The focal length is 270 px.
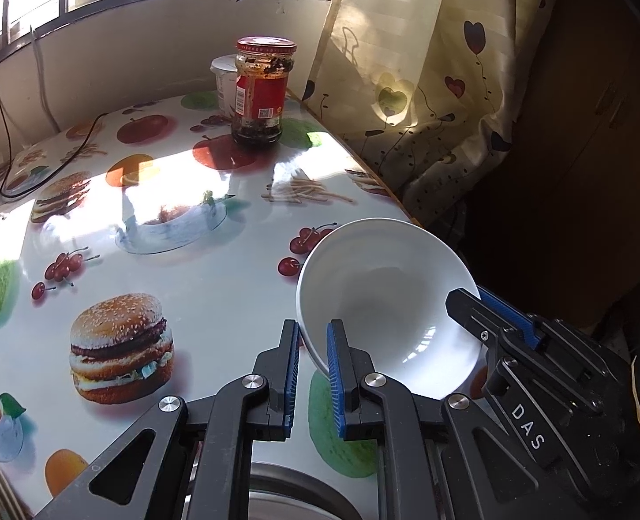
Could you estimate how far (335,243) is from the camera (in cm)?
15.1

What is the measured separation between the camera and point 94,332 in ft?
0.481

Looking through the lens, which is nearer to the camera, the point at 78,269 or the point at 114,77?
the point at 78,269

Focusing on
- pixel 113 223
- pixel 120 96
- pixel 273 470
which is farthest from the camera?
pixel 120 96

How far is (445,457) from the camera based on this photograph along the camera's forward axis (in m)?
0.054

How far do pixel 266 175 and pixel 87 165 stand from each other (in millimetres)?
246

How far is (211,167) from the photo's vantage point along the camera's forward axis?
0.270 m

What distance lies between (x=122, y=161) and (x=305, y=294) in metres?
0.296

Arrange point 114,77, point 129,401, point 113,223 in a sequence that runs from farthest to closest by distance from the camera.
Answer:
point 114,77 > point 113,223 > point 129,401

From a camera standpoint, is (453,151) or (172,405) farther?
(453,151)

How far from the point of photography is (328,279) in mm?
149

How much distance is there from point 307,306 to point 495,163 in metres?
0.490

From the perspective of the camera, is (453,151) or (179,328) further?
(453,151)

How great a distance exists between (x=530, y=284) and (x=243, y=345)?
88.0cm

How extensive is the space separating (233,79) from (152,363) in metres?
0.321

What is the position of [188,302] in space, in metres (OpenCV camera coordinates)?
(-0.097, 0.032, 0.183)

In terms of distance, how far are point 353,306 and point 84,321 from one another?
204mm

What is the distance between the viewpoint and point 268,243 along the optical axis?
22.9cm

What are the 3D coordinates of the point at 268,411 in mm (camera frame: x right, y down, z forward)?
(-15, 45, 70)

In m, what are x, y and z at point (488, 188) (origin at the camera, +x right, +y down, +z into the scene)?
(0.530, -0.221, 0.713)

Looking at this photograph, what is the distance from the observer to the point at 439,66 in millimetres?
390

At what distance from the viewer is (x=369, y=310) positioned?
160 millimetres

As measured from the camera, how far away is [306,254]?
23.1 centimetres
